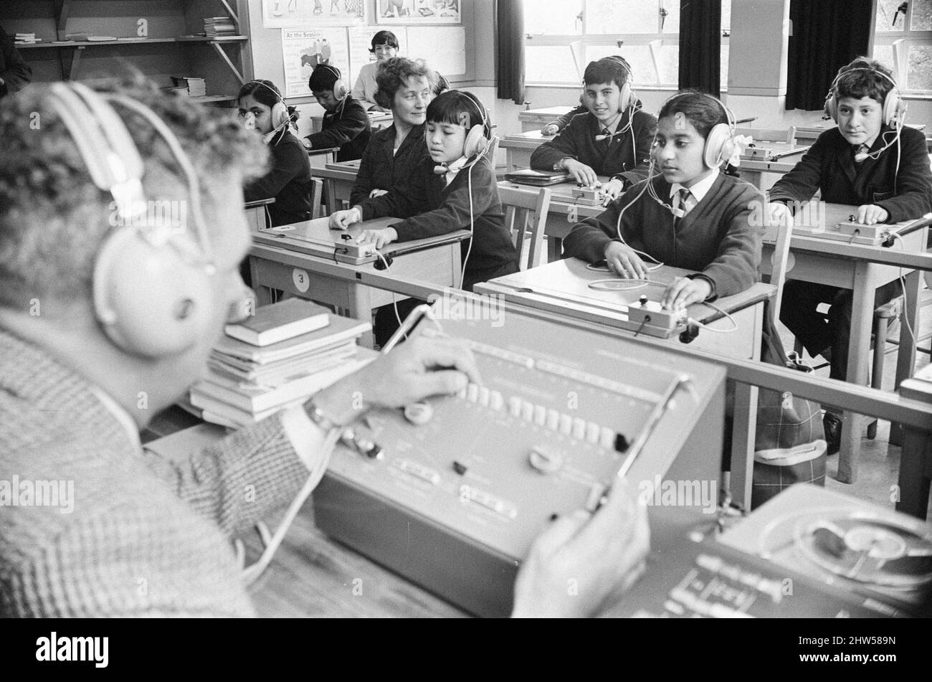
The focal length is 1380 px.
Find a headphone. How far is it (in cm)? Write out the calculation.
Position in the image: (140, 245)
Endpoints: (84, 84), (176, 353)
Size in the image = √((176 - 84)² + (353 - 84)²) = 284 px
True size ≈ 21.0 cm
Depth = focal length × true size / size in the image = 1380 × 21.0 / 284 = 102.0 cm
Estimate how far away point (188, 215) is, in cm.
104.5
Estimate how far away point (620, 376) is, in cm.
114.9
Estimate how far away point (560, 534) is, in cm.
106.4
